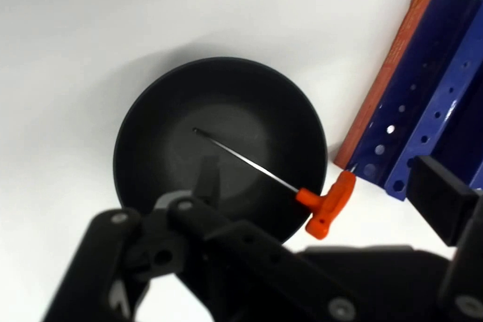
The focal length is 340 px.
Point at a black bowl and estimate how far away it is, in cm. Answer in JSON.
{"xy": [219, 86], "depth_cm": 33.7}
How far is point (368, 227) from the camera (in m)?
0.40
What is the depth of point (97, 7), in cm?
33.2
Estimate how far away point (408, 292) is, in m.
0.08
